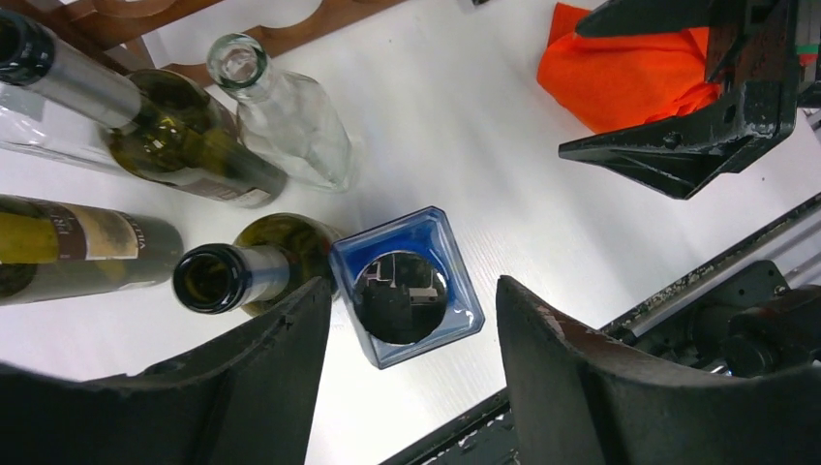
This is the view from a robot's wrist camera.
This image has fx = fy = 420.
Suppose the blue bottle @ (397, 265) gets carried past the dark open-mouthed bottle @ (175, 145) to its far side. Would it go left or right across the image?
left
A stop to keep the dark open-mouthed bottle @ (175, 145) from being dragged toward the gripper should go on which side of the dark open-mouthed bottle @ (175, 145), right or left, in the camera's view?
right
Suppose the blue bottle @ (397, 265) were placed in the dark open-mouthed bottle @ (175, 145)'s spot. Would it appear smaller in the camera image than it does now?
yes
